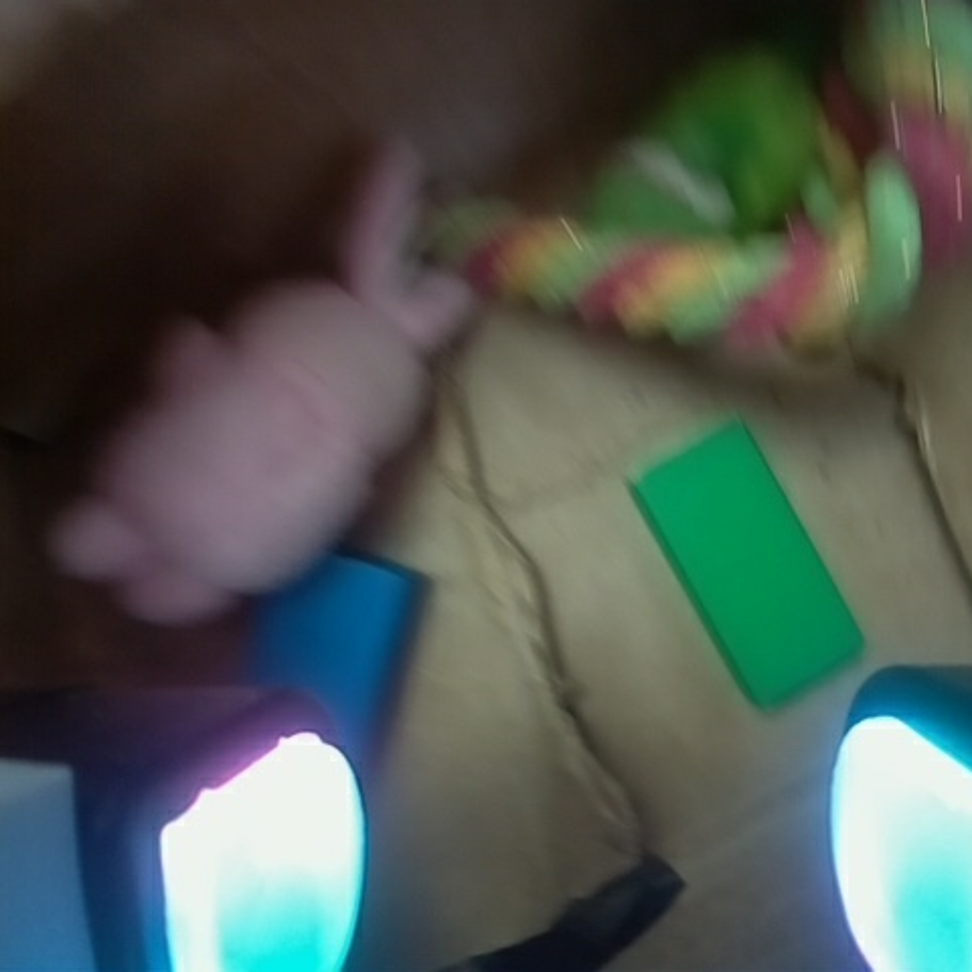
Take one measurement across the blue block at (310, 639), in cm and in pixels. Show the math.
Real size: about 3.8 cm
Edges: (255, 620), (396, 670)
Size in pixels = sqrt((396 - 255)^2 + (670 - 620)^2) = 150 px
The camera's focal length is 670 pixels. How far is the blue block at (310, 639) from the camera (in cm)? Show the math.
Depth = focal length * real size / size in pixels = 670 * 3.8 / 150 = 17.0 cm
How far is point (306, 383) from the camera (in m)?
0.140
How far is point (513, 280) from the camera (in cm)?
15.6
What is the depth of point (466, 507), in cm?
18.6
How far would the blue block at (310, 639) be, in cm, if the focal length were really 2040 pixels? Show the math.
Depth = focal length * real size / size in pixels = 2040 * 3.8 / 150 = 51.7 cm
